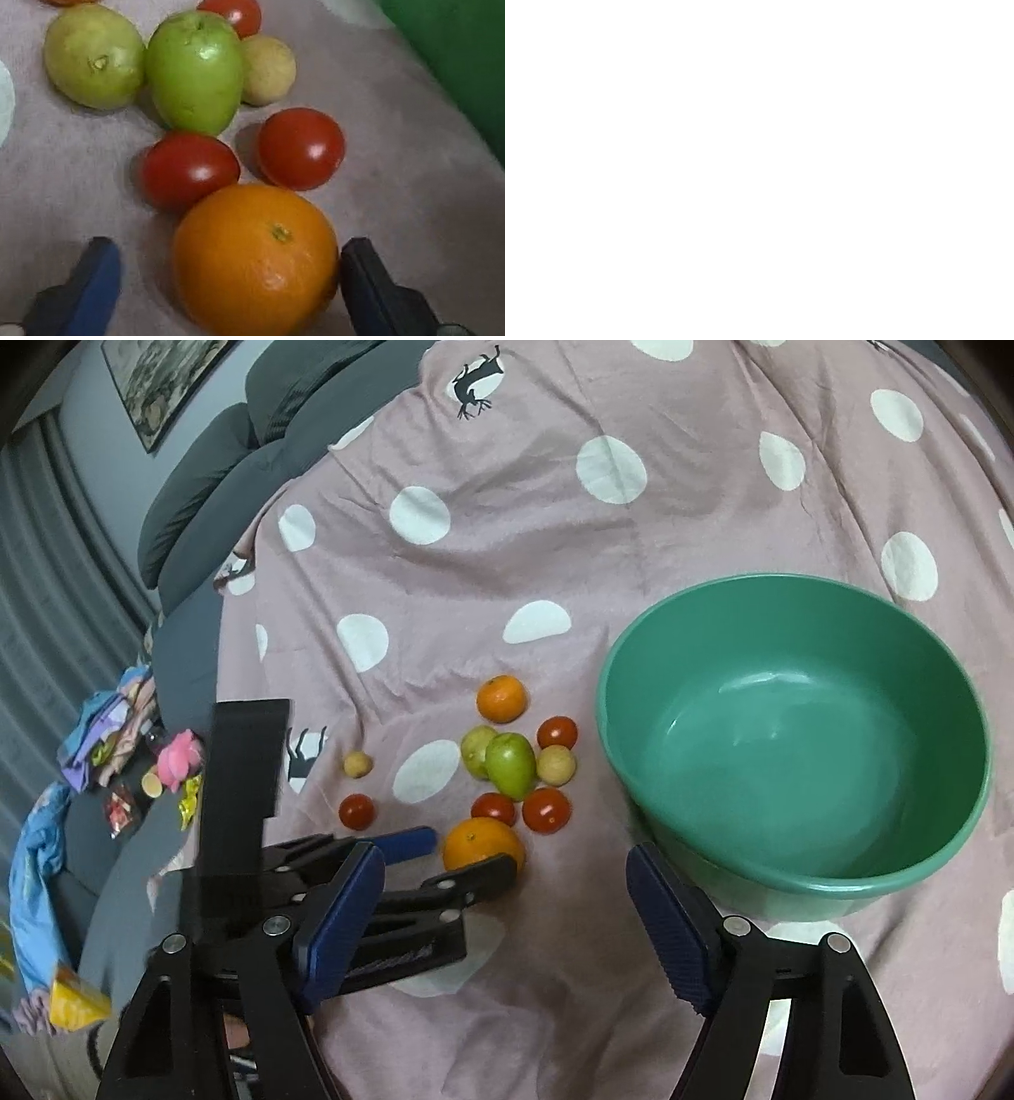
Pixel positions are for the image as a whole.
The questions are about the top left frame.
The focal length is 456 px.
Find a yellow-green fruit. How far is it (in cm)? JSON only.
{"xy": [94, 55], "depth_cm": 14.4}
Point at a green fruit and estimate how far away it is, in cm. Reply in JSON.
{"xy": [194, 81], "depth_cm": 14.2}
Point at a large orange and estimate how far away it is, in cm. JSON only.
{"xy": [254, 262], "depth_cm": 10.4}
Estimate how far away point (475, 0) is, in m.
0.127
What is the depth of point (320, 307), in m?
0.107
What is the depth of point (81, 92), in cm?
15.0
